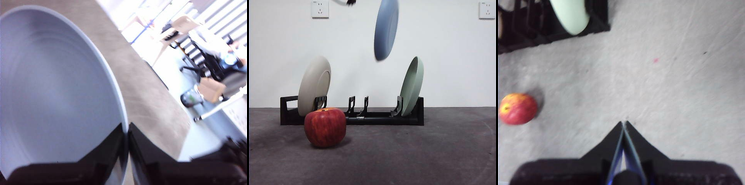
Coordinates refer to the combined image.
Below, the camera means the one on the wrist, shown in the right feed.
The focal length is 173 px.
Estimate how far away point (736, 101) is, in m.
0.293
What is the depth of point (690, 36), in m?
0.331
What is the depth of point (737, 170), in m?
0.281
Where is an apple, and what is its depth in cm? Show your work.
Position in the image: (518, 109)
Edge pixels: (518, 93), (518, 124)
Size in pixels = 124 − 93 = 31 px
Physical size ≈ 7.1 cm
Depth = focal length × physical size / size in pixels = 173 × 7.1 / 31 = 39.6 cm
